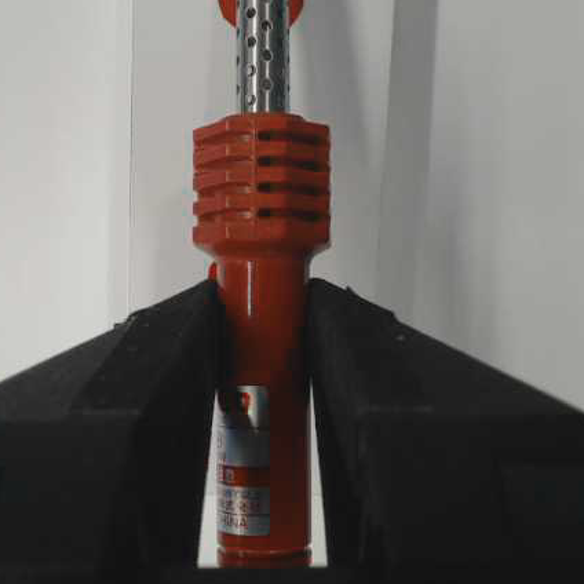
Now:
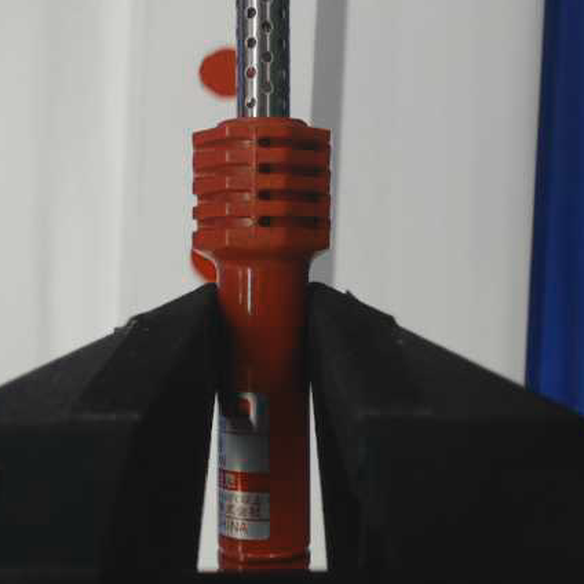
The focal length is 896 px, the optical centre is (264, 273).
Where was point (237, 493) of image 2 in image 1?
moved
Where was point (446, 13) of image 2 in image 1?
out of view
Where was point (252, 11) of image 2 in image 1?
moved
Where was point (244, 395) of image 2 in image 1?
moved
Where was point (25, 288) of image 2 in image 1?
out of view
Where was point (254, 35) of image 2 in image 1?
moved
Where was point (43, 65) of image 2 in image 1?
out of view
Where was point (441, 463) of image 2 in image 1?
on the gripper
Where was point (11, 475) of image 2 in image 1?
on the gripper
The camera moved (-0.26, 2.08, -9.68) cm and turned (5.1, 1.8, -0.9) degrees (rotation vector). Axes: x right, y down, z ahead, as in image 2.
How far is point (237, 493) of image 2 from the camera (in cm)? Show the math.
Match in image 1: it moved, so can't triangulate
Estimated depth ≈ 15.0 cm
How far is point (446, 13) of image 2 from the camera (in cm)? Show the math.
Match in image 1: out of view, so can't triangulate
Estimated depth ≈ 31.2 cm
